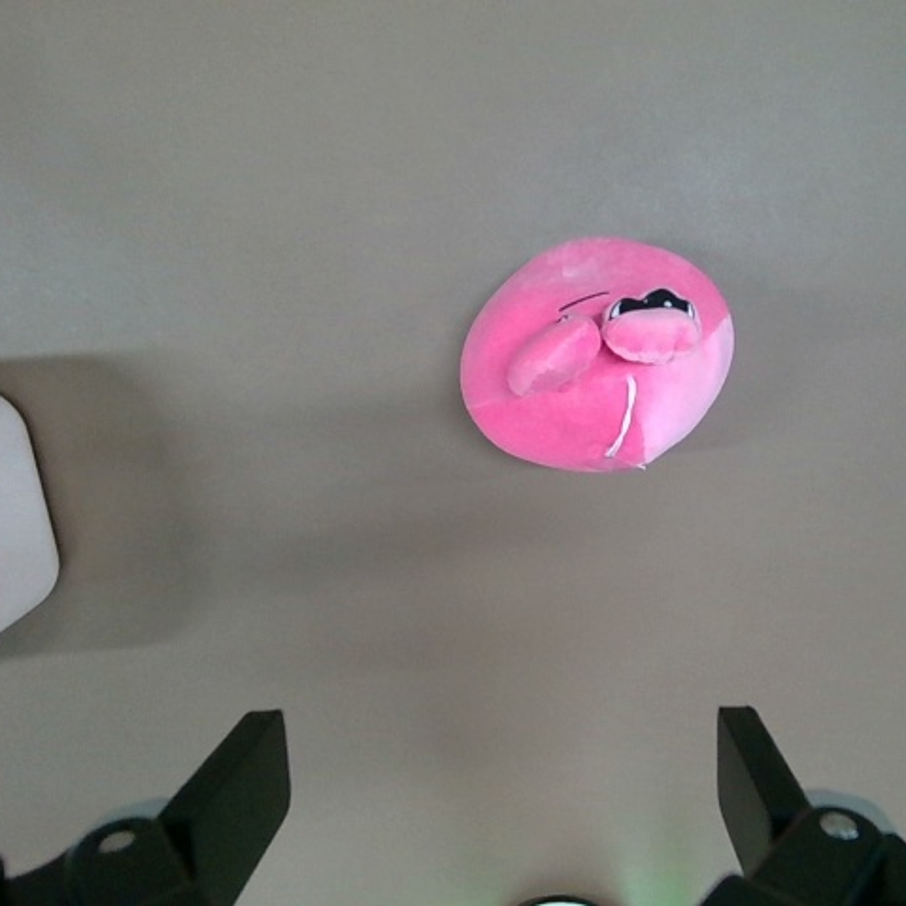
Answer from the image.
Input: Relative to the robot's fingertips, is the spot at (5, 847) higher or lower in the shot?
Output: Lower.
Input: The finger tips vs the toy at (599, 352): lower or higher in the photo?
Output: Lower.
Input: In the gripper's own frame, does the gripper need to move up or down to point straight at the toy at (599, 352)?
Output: Up.
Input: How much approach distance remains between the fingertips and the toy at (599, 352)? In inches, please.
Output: 11.0 in.
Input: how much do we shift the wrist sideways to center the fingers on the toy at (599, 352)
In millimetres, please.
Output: Right: 41 mm.
